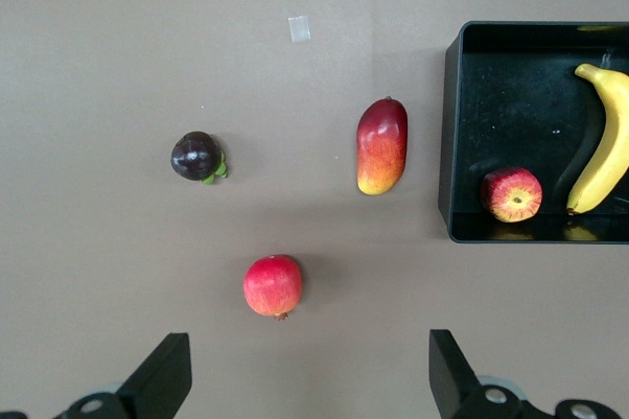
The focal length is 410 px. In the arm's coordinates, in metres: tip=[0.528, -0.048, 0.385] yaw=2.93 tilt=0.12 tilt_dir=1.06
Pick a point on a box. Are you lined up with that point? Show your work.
Box: at (451, 132)
Going straight down, the gripper lands at: (339, 175)
Offset right in the picture ≈ 0.129 m
Offset up in the picture ≈ 0.060 m
Picture right, in the arm's axes = (cos(yaw), sin(yaw)) = (cos(2.93), sin(2.93)) = (-0.978, 0.210)
Picture up, in the arm's axes = (-sin(yaw), cos(yaw)) = (-0.210, -0.978)
Move = offset right × picture right + offset up × picture up = 0.129 × (-0.978, 0.210) + 0.060 × (-0.210, -0.978) = (-0.139, -0.032) m
Goal = tip + move = (0.528, -0.048) + (-0.139, -0.032) = (0.389, -0.080) m
Length of the move = √((-0.139)² + (-0.032)²) = 0.143 m
Lined up (within 0.02 m)? 0.143 ≥ 0.02, so no
